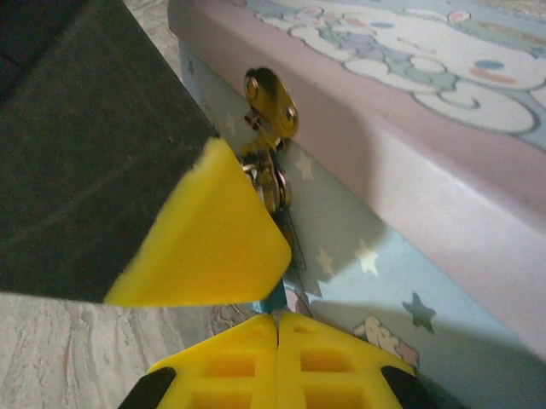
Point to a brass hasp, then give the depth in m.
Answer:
[271, 99], 0.073 m

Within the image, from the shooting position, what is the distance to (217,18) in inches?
3.51

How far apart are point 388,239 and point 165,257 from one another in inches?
1.58

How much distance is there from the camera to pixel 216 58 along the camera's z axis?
0.303 ft

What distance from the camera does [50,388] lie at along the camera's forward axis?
0.166m

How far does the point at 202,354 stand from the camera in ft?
0.229

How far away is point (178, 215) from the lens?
0.198 ft

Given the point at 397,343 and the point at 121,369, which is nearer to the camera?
the point at 397,343

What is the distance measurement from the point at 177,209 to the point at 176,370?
31 mm

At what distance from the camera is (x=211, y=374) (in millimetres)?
70

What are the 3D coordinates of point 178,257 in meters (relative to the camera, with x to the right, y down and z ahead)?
(-0.018, 0.010, 0.062)

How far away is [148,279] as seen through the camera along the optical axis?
0.194 feet

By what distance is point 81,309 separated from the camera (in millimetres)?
187

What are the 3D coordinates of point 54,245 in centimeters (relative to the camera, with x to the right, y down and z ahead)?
(-3.6, 0.7, 5.4)

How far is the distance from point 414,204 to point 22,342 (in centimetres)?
22.5

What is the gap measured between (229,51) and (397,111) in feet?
0.168

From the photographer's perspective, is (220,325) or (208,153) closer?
(208,153)

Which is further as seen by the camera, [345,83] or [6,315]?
[6,315]
